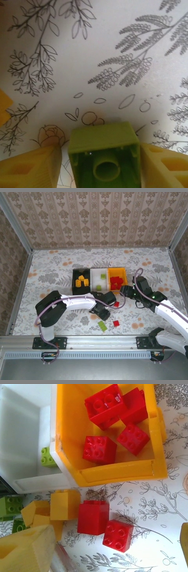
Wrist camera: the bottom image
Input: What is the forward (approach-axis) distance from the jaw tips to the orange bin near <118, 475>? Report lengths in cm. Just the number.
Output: 11.9
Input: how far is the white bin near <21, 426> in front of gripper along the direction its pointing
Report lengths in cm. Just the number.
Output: 22.9
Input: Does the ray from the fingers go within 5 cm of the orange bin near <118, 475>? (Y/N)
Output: Y
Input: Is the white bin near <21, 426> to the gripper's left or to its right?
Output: left
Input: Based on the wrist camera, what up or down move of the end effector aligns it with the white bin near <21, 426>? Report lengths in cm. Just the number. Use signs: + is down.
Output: -0.8
